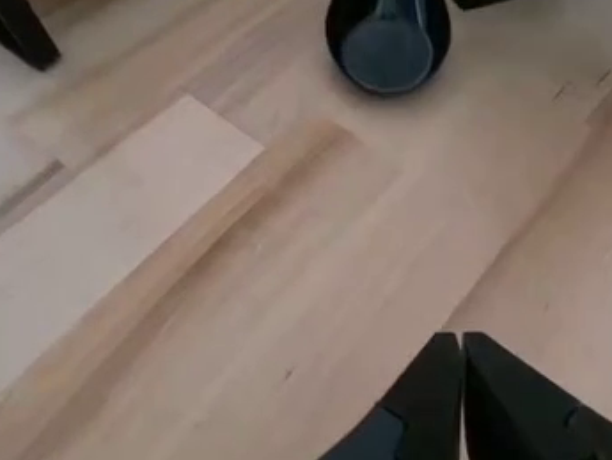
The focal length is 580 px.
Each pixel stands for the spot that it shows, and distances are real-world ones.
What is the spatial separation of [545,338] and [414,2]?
132 millimetres

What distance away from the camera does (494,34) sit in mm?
249

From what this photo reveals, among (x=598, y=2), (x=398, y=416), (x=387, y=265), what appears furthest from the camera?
(x=598, y=2)

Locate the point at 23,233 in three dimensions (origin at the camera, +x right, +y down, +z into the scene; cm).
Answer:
(-9.4, 0.2, 21.6)

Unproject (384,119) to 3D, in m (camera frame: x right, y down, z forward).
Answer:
(0.032, -0.044, 0.229)

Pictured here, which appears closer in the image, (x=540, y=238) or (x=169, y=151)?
(x=540, y=238)

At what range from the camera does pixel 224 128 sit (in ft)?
0.762

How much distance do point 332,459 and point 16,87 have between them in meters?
0.231

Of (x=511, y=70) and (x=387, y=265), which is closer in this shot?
(x=387, y=265)

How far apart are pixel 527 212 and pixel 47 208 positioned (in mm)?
172

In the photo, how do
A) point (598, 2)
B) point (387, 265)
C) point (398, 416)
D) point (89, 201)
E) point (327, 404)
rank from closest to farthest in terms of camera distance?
point (398, 416)
point (327, 404)
point (387, 265)
point (89, 201)
point (598, 2)

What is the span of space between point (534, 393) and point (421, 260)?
127 millimetres

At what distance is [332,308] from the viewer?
193 millimetres

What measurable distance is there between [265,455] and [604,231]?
0.465ft

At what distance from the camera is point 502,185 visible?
0.211 metres

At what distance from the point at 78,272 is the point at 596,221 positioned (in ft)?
0.603

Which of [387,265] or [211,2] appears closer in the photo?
[387,265]

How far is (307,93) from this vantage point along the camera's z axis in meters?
0.238

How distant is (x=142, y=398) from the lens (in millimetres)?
184

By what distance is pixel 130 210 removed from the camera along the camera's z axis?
218mm

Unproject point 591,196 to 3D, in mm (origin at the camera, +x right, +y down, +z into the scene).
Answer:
(109, -13, 206)

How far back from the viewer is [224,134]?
0.759ft

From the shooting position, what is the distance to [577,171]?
8.33 inches
